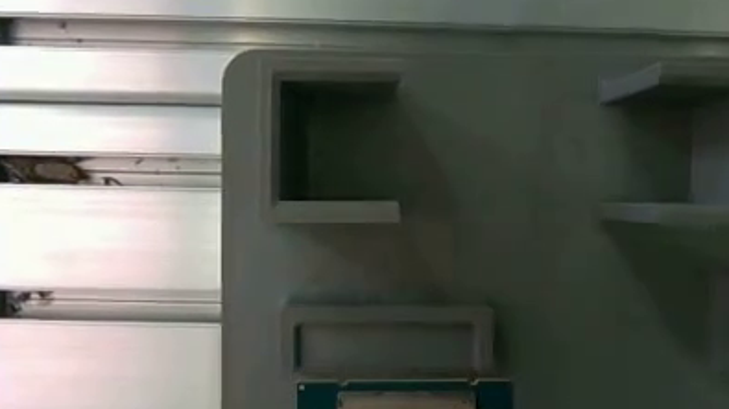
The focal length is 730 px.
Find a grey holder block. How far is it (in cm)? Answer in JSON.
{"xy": [705, 124], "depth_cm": 20.0}
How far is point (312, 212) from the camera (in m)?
0.169
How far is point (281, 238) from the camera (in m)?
0.207
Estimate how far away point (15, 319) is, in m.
0.212
